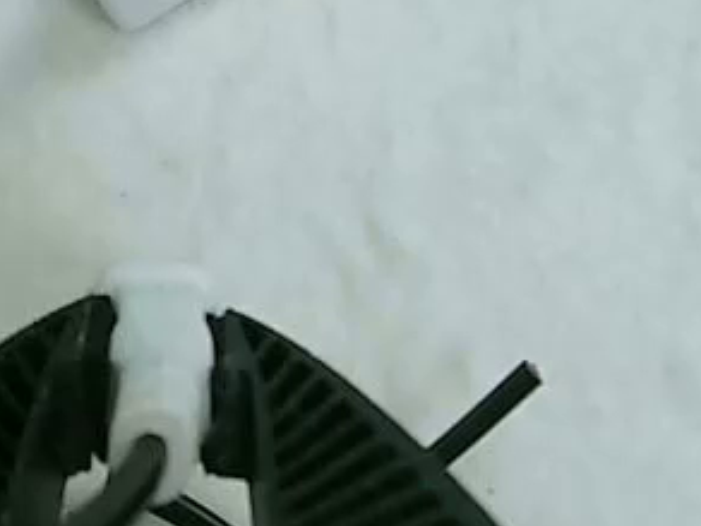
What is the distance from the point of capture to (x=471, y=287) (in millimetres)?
190

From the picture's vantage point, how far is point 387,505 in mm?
102

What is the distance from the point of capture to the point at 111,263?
0.664 ft

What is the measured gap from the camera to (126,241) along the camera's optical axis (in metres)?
0.20

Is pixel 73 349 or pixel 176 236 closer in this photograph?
pixel 73 349

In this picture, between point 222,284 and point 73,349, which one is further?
point 222,284

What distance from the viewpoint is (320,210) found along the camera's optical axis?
0.652ft

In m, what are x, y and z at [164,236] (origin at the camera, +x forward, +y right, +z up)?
(0.202, -0.035, 0.005)

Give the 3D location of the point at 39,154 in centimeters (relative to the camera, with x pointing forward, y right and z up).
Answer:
(21.1, -6.2, 2.2)

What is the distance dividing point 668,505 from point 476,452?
0.096 feet

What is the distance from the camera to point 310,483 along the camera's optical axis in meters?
0.11

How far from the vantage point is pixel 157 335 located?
13.1 centimetres

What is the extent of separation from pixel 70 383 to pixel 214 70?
0.10 m

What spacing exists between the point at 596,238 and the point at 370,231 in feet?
0.12

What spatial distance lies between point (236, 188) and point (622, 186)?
2.68 inches

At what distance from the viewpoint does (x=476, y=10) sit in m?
0.20

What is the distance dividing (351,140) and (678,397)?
0.07m

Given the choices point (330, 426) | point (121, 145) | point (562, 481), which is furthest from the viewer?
point (121, 145)

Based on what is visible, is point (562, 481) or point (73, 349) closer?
point (73, 349)

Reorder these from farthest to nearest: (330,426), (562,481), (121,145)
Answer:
1. (121,145)
2. (562,481)
3. (330,426)

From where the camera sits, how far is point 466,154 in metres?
0.20

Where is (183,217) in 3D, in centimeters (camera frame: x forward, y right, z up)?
(20.2, -3.1, 0.9)

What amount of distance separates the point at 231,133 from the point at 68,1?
4.9 cm
